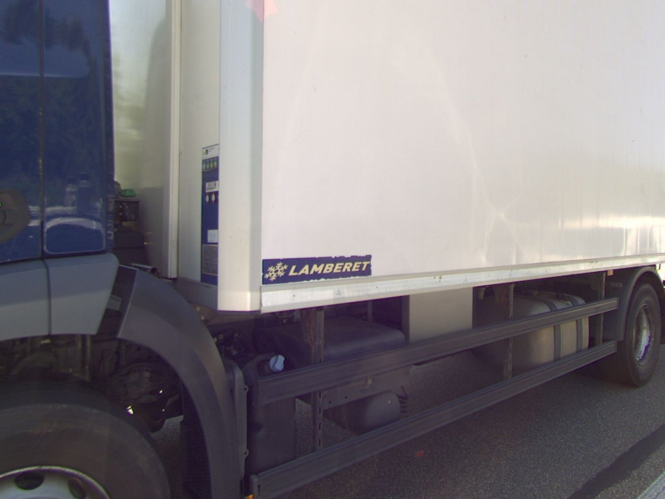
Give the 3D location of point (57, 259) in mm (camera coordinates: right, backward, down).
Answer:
(-866, -1530, 30)

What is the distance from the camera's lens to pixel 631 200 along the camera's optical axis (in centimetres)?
415

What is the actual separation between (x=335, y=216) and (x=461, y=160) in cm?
99

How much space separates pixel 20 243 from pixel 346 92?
126 centimetres

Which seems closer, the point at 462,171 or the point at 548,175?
the point at 462,171

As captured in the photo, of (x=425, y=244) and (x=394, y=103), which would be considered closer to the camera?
(x=394, y=103)

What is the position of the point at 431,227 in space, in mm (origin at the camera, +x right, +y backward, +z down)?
(528, -2515, -112)

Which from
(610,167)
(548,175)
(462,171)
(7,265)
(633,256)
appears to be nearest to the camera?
(7,265)

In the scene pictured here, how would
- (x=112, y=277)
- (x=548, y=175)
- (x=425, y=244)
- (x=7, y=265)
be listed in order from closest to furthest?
(x=7, y=265)
(x=112, y=277)
(x=425, y=244)
(x=548, y=175)

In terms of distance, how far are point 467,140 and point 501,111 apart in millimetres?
385

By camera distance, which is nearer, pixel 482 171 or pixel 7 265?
pixel 7 265

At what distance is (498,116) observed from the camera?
9.40 feet

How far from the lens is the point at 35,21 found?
144 cm

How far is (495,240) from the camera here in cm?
288

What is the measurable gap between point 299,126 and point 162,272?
46.1 inches

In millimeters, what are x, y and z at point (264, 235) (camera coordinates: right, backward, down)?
(-279, -1980, -57)

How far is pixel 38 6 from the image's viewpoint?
1493 mm

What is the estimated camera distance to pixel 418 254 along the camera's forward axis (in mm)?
2404

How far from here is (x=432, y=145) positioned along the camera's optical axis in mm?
2499

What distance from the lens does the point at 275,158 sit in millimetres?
1870

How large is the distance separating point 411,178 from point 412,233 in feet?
0.86

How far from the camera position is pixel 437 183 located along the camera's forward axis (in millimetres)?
2500

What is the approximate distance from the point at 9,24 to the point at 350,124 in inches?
46.8
